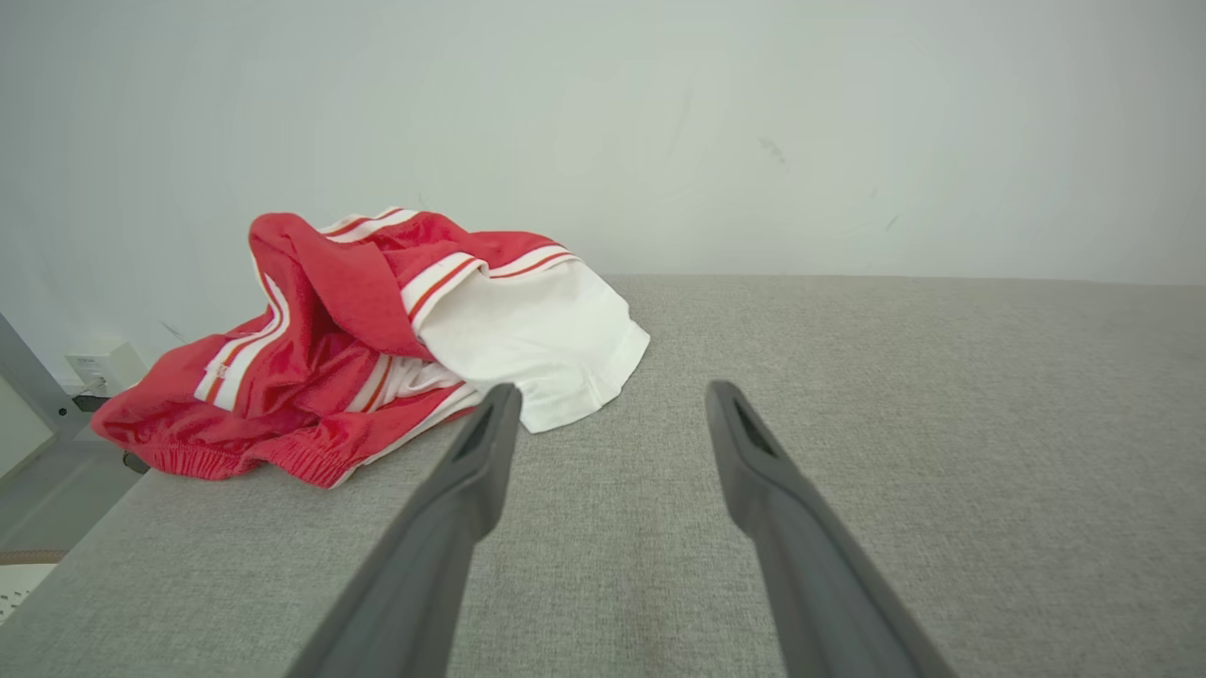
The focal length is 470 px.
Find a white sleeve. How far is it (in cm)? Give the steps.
Location: (533, 330)
Opposite edges: (467, 276), (614, 397)
Span in pixels = sqrt((614 - 467)**2 + (397 - 276)**2) = 190 px
True span ~ 10.5 cm
Depth = focal length * true span / span in pixels = 470 * 10.5 / 190 = 26.0 cm
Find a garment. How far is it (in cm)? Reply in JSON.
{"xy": [425, 312], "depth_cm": 23.2}
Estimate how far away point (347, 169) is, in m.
0.578
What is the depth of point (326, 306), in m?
0.215
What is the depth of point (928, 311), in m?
0.337
